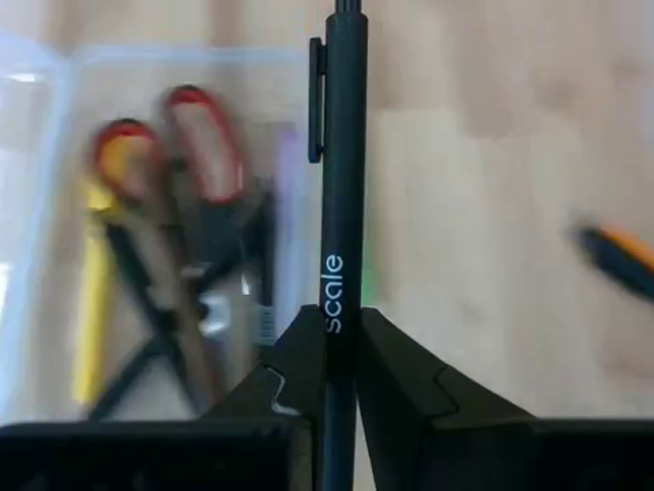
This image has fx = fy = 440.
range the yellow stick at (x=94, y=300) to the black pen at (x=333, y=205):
17.4 centimetres
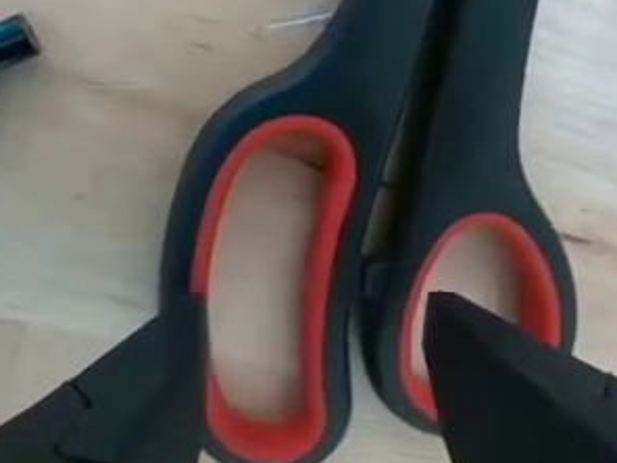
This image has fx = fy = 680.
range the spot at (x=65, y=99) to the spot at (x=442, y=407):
7.2 centimetres
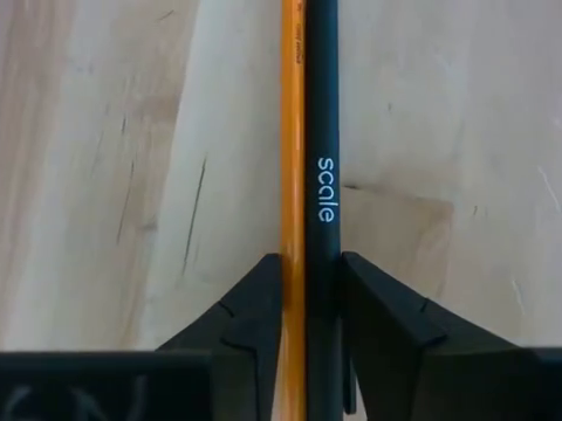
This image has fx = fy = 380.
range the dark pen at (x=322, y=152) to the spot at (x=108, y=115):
7.3 centimetres
